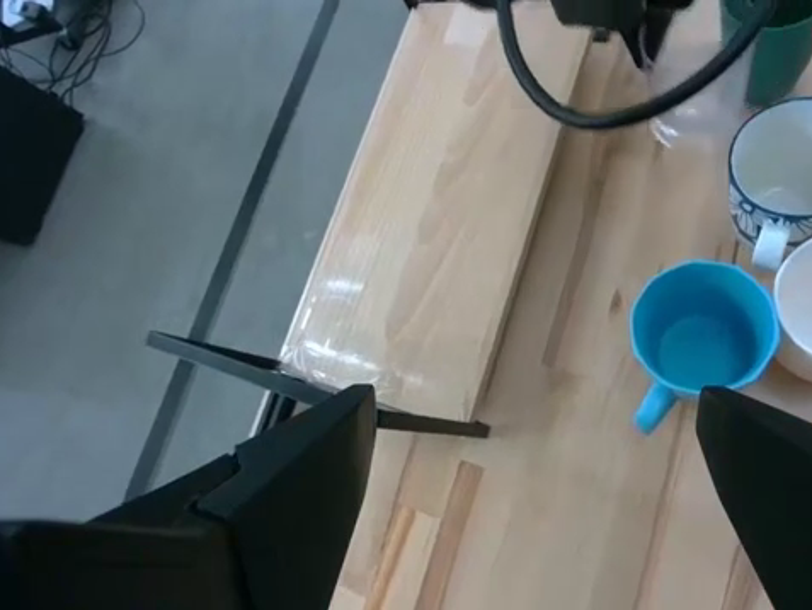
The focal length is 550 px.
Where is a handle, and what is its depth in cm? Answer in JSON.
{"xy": [659, 399], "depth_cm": 35.1}
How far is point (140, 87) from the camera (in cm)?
222.7
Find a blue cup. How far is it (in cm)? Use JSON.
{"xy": [705, 322], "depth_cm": 42.4}
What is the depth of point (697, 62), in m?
0.498
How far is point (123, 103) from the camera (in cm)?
223.9
